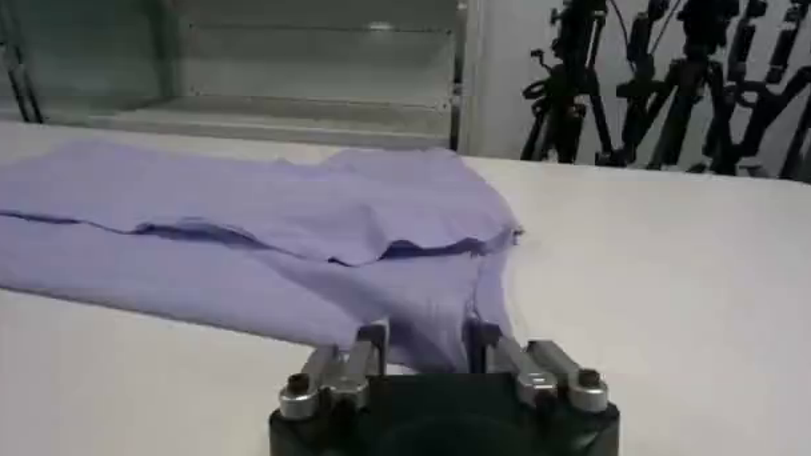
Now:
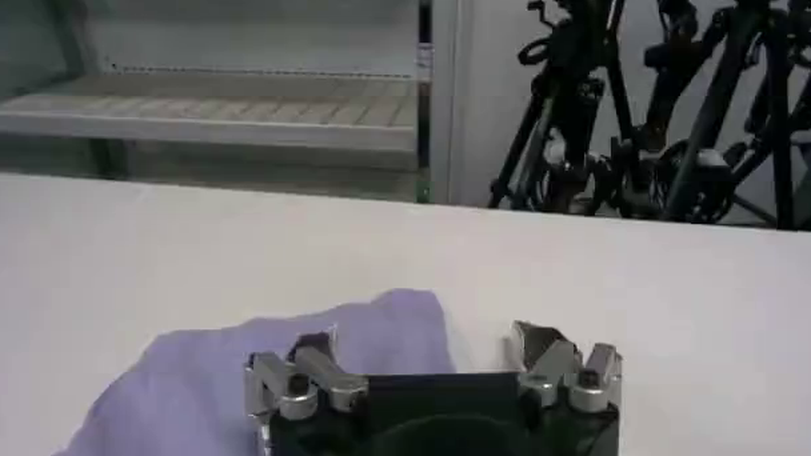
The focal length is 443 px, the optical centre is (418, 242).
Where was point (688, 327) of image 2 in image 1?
[611, 197]
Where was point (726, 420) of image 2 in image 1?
[619, 218]
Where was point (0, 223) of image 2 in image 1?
[209, 154]
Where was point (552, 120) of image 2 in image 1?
[549, 136]
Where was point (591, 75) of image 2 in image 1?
[576, 100]
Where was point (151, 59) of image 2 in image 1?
[228, 88]
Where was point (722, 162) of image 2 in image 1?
hidden
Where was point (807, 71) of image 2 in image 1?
[749, 110]
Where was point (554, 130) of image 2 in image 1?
[550, 143]
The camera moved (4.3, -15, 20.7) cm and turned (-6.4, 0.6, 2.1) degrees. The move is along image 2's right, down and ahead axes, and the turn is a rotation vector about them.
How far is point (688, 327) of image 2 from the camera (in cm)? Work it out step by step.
In image 1: (611, 197)
Lens distortion: small
With the camera's turn undone = (611, 197) rotated by (6.4, -0.6, -2.1) degrees = (606, 139)
Shift in y = 139 - 327 = -188 px
Pixels from centre = 139 - 242 = -103 px
Depth = (focal length · move down - pixels from centre · move ahead) / shift = (443 · (-15) - (-103) · 20.7) / (-188) = (-6645 - (-2132.1)) / (-188) = -4512.9 / (-188) = 24.0 cm
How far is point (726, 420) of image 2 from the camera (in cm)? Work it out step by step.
In image 1: (619, 218)
Lens distortion: small
With the camera's turn undone = (619, 218) rotated by (6.4, -0.6, -2.1) degrees = (614, 161)
Shift in y = 161 - 420 = -259 px
Pixels from centre = 161 - 242 = -81 px
Depth = (focal length · move down - pixels from centre · move ahead) / shift = (443 · (-15) - (-81) · 20.7) / (-259) = (-6645 - (-1676.7)) / (-259) = -4968.3 / (-259) = 19.2 cm
